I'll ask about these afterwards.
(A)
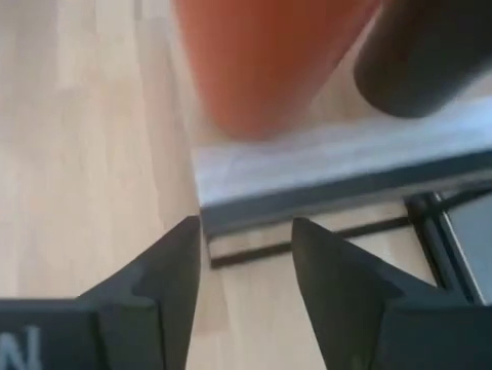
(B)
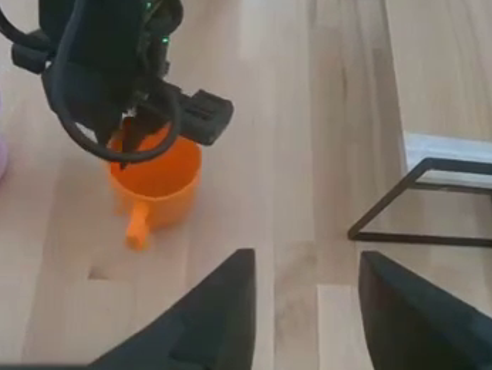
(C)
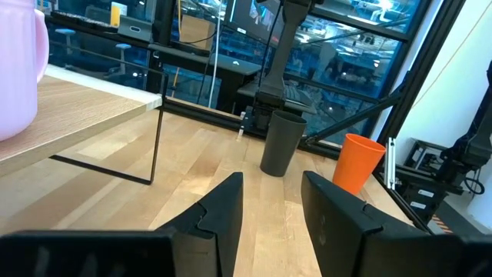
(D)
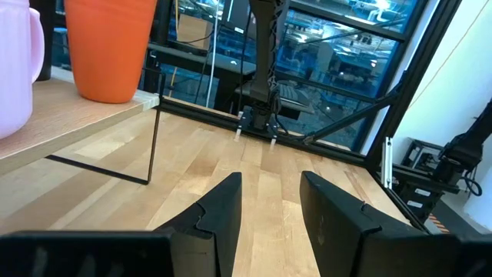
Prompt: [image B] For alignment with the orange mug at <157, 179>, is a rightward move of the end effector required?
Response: nope

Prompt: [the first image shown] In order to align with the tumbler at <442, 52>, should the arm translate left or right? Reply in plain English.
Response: Right, that's it.

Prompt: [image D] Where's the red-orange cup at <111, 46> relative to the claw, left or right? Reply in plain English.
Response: Easy: left.

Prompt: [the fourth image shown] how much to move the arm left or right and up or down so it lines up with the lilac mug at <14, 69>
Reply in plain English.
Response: Go 5.7 inches to the left and 1.8 inches up.

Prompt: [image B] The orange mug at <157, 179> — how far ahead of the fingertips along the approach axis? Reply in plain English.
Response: I'd say 13.7 inches.

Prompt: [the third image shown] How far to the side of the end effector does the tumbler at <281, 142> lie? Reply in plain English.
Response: 2.3 inches to the right, more or less.

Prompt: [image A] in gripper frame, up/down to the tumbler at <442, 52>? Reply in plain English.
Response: Move 2.3 inches up.

